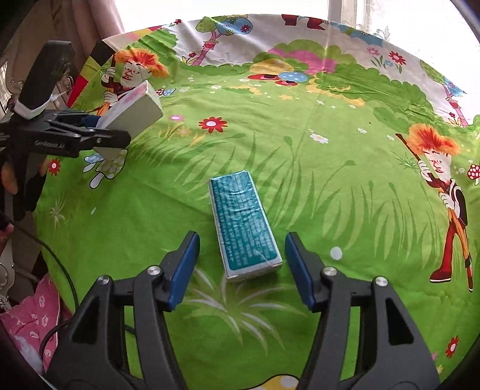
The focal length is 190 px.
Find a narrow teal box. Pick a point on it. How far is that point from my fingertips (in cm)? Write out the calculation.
Where the fingertips would meet: pixel (244, 237), depth ~ 12.9 cm
Narrow teal box: pixel (249, 249), depth ~ 10.1 cm
Forward = object depth - fingertip depth = 10.1 - 12.9 = -2.8 cm
Right of the fingertips ~ 0.2 cm
Down from the fingertips ~ -0.1 cm
Total distance = sqrt(forward**2 + right**2 + down**2) = sqrt((-2.8)**2 + 0.2**2 + (-0.1)**2) = 2.8 cm
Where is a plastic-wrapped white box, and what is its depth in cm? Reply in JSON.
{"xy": [139, 109], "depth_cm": 15.2}
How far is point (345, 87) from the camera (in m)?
0.261
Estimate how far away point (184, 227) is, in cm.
13.6
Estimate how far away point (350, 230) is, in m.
0.123
